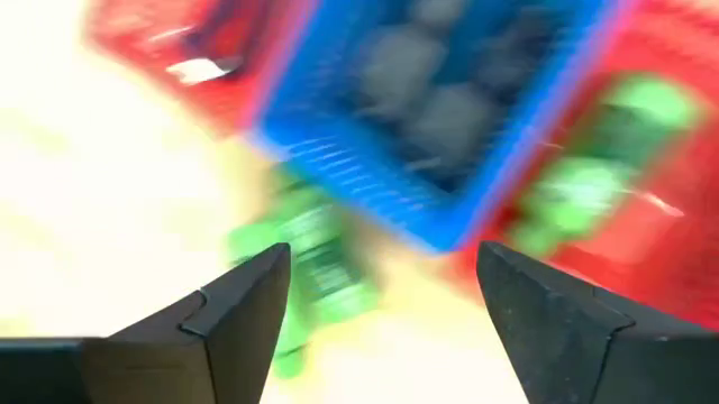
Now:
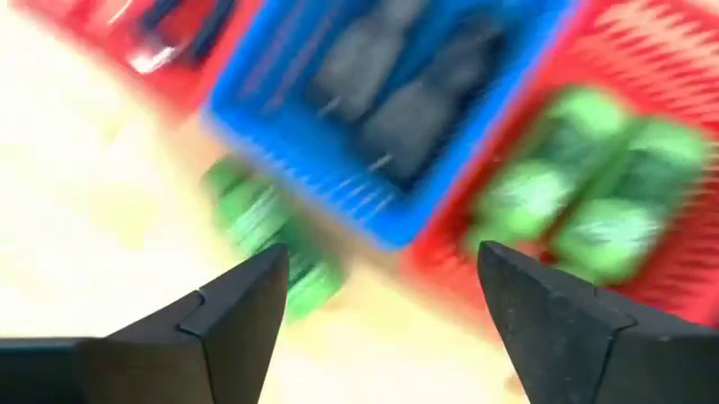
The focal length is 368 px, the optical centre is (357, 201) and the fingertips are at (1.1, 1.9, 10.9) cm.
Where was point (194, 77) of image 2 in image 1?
[238, 89]
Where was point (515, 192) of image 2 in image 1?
[563, 187]
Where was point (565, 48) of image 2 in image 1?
[626, 34]
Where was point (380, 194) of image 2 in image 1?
[422, 195]
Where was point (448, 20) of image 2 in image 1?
[493, 19]
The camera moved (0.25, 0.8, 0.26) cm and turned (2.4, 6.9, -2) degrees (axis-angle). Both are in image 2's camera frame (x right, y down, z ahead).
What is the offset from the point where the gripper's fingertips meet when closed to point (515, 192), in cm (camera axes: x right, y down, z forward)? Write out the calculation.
Match in image 1: (563, 187)
Lens distortion: small
Without the rotation = (563, 187) rotated by (-2.4, -6.9, 2) degrees = (508, 209)
Shift in y = 209 - 192 = 17 px
Pixels from centre = 209 - 201 = 8 px
Depth = (focal length * move down - pixels from centre * move ahead) / shift = (368 * 0.8 - 8 * 0.26) / 17 = (294.4 - 2.08) / 17 = 292.32 / 17 = 17.2 cm
Right of the camera = (x - centre x) * depth / focal length = (515 - 357) * 17.2 / 368 = 7.4 cm
Down from the camera = (y - centre y) * depth / focal length = (192 - 201) * 17.2 / 368 = -0.4 cm
From the fingertips = (right, down, depth) - fingertips = (7.4, -0.4, 17.2) - (1.1, 1.9, 10.9) = (6.3, -2.3, 6.3) cm
Between the fingers? no
